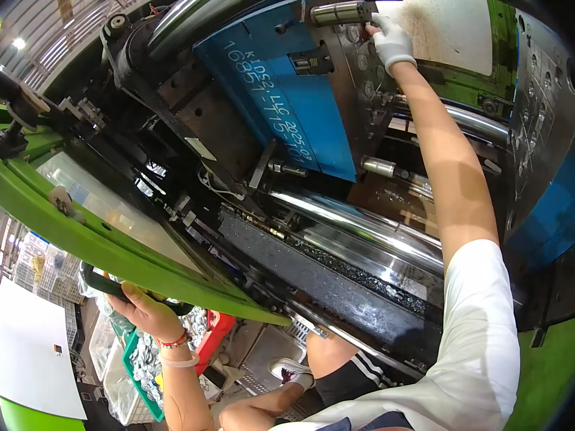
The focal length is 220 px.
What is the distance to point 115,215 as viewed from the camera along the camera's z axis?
825 millimetres

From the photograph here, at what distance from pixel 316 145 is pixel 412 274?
35.1cm

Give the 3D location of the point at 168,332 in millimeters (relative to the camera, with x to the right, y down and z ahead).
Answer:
(-157, 156, 234)

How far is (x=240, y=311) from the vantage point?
320 millimetres

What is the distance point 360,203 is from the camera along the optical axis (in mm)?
858

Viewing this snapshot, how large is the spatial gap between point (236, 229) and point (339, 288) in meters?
0.395

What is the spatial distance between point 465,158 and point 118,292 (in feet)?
1.488

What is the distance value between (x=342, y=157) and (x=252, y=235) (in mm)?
400

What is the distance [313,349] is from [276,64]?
1.866 feet

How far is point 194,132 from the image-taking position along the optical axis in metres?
0.344

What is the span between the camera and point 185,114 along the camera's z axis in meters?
0.316

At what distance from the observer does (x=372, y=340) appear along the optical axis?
0.406 metres

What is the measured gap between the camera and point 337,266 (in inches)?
20.77

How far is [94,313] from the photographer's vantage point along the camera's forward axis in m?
1.761

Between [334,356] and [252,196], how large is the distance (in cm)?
42.1

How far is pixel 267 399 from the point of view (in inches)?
21.03

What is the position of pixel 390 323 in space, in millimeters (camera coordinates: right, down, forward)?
(233, 236, 411)

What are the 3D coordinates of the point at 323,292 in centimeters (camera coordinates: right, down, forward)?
(8.9, 18.5, 51.2)
